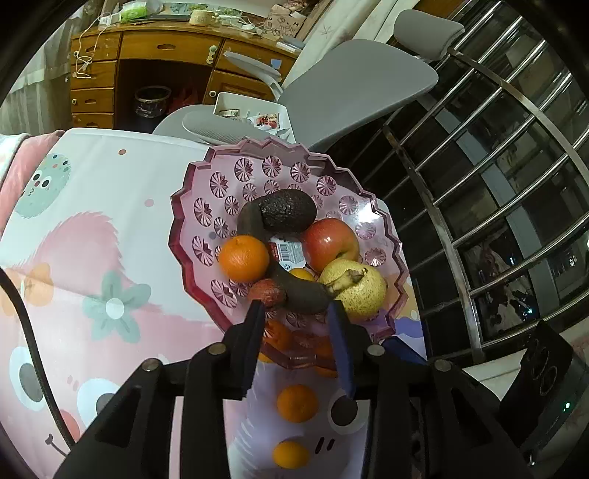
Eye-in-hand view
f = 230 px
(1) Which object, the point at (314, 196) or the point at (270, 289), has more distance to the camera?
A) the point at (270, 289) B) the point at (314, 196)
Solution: B) the point at (314, 196)
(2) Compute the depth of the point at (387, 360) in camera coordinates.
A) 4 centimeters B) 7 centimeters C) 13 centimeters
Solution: B) 7 centimeters
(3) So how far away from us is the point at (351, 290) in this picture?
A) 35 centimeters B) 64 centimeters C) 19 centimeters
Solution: C) 19 centimeters
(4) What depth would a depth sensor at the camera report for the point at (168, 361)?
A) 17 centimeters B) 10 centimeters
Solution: A) 17 centimeters
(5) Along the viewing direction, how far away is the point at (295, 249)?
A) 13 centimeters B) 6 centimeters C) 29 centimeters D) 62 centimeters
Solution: C) 29 centimeters
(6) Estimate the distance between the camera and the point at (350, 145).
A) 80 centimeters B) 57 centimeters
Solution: A) 80 centimeters
